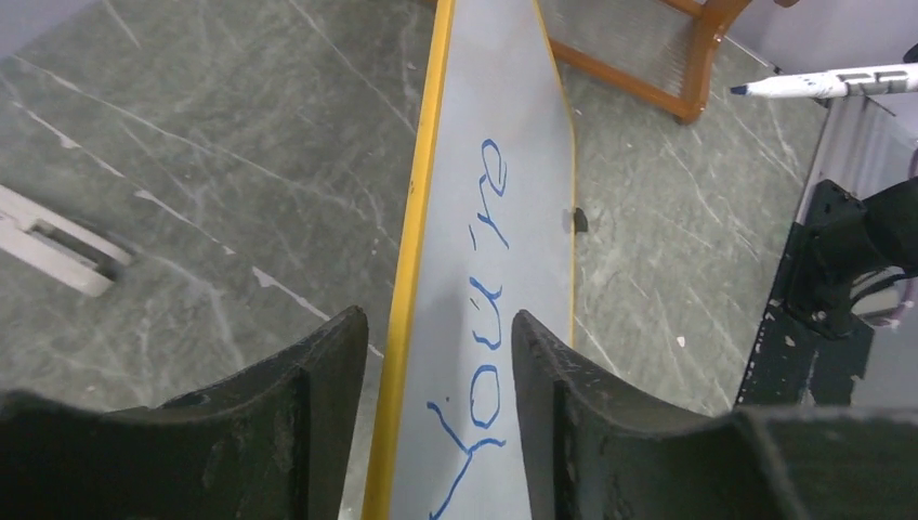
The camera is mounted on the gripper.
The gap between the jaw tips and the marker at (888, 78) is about 18.3 centimeters.
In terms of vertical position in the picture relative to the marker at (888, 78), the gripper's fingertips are further down.
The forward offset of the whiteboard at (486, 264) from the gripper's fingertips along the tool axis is 5.4 centimeters.
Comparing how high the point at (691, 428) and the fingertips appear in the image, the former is lower.
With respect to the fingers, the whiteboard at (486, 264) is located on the right.
